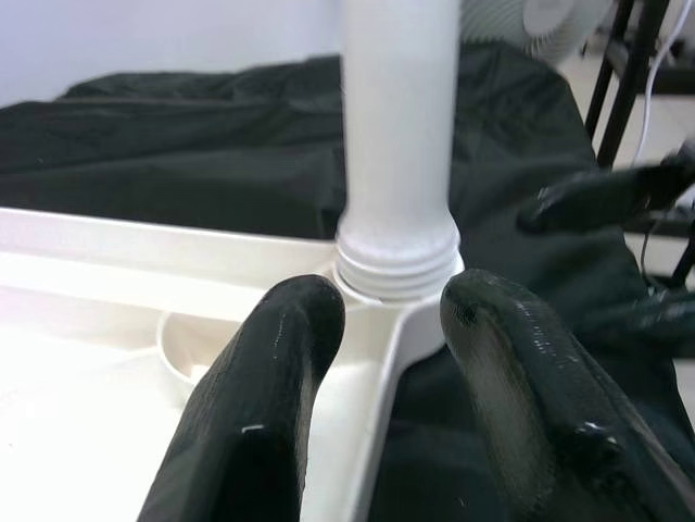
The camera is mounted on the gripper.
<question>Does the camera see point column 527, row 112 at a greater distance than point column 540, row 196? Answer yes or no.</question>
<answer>yes</answer>
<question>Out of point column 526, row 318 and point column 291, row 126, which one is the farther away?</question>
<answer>point column 291, row 126</answer>
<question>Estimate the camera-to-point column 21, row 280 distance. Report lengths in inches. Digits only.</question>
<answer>8.9</answer>
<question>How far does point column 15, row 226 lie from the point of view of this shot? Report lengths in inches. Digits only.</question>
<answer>9.5</answer>
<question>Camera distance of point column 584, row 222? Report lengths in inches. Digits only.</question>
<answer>8.7</answer>
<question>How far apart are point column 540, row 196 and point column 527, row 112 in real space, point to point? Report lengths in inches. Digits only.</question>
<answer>9.7</answer>
